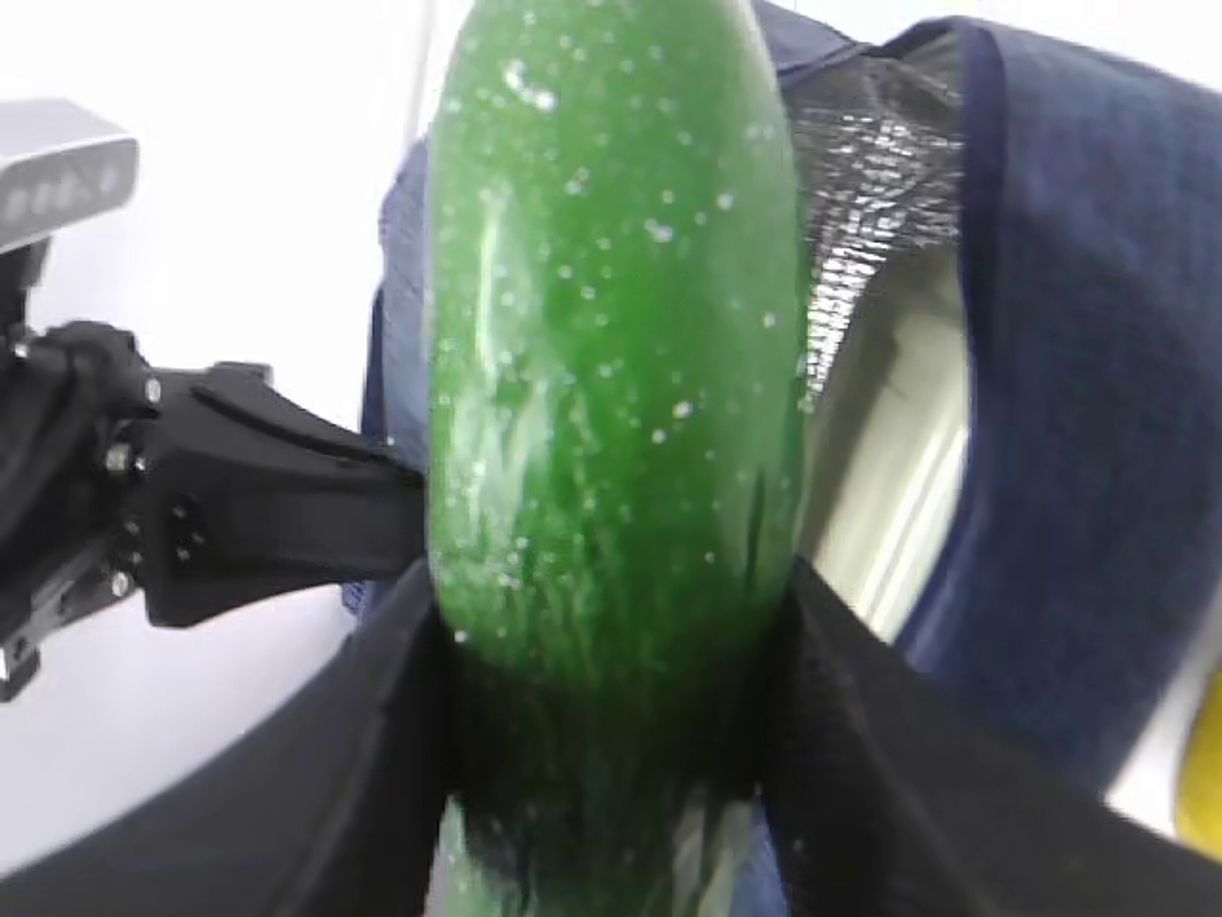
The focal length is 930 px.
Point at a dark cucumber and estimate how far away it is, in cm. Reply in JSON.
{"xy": [621, 272], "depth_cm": 7.7}
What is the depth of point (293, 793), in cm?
7.0
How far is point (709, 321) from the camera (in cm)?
7.9
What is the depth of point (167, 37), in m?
0.565
